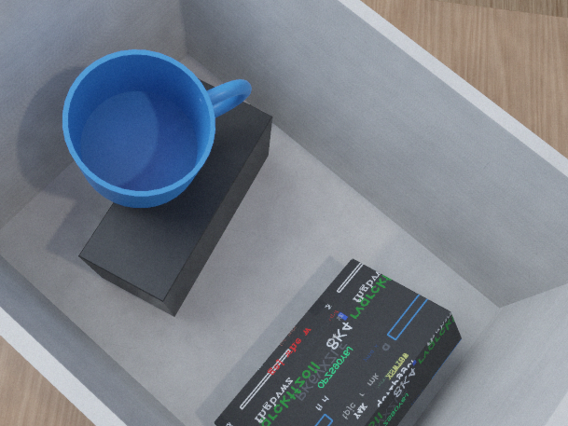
The surface at 22,94 is at a depth of 17 in.
The surface at 104,152 has a depth from the camera of 18 in.
The box at 183,223 appears at a camera distance of 18 in.
In this image, the depth of the surface at 311,228 is roughly 21 in.
The estimated distance from the box at 183,223 to the mug at 143,125 is 3 in.
Straight-line distance, the surface at 22,94 to the surface at 328,402: 12 in.
The distance from the surface at 104,152 to the surface at 532,251 is 12 in.
